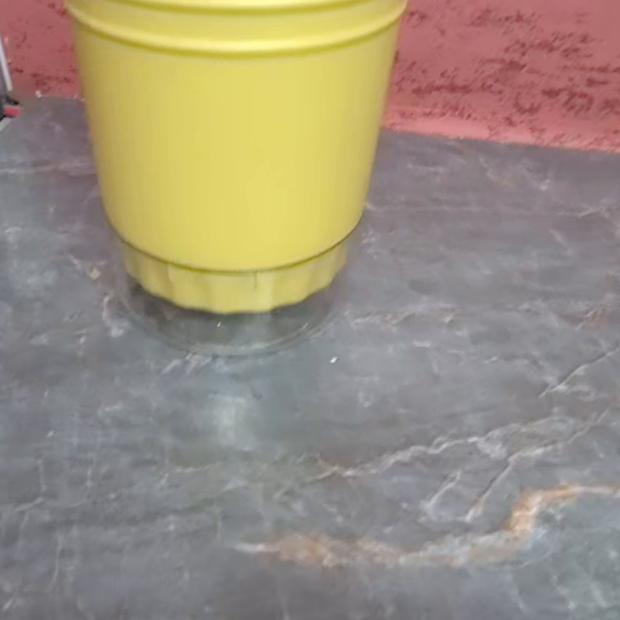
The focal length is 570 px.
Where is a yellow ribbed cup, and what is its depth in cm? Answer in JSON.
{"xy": [235, 93], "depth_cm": 16.4}
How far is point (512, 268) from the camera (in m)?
0.29
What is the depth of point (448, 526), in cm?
19.4
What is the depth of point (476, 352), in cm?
24.8
